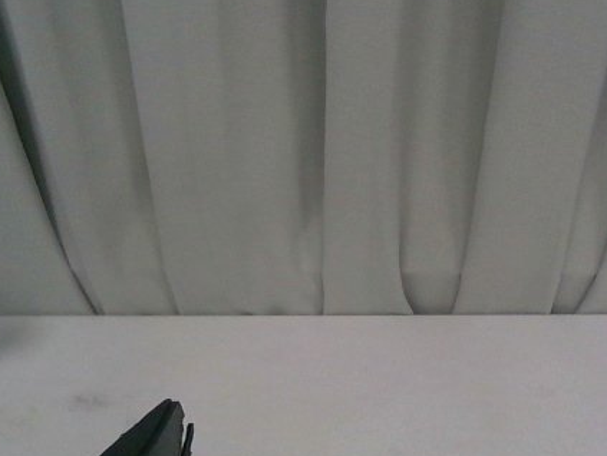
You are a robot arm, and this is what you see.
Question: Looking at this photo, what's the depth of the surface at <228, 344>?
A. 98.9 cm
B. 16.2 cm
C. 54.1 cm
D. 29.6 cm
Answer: C

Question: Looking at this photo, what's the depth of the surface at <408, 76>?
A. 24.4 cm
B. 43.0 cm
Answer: B

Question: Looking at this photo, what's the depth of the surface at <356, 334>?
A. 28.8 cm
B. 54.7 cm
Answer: B

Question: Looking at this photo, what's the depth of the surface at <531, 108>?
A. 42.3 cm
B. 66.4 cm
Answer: A

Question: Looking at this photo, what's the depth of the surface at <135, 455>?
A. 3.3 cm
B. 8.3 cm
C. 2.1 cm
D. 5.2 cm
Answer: B

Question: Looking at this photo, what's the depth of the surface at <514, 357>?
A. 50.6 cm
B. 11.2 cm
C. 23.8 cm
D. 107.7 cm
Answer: A

